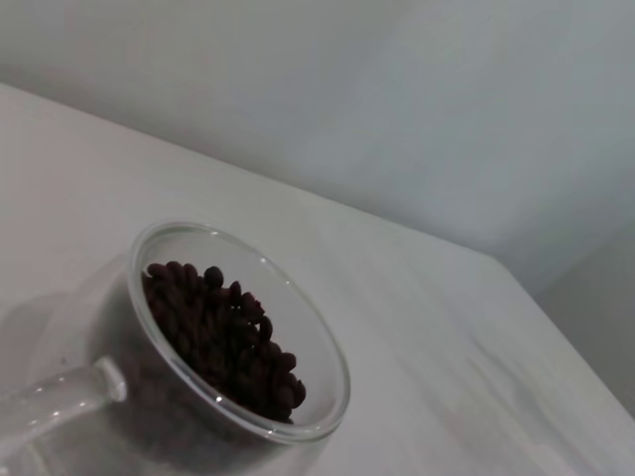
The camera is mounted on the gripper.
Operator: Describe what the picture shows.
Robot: A clear cup with a handle holds a cluster of small, dark rounded pieces, on a pale surface near a plain wall.
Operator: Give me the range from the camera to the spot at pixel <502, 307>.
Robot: 72.8 centimetres
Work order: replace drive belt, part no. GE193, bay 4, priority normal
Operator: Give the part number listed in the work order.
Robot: GE193
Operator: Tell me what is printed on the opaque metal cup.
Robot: The cup is clear, not opaque metal.
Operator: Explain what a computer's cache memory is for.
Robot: It keeps frequently used data close to the processor so it can be reached quickly.
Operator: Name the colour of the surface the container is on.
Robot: White
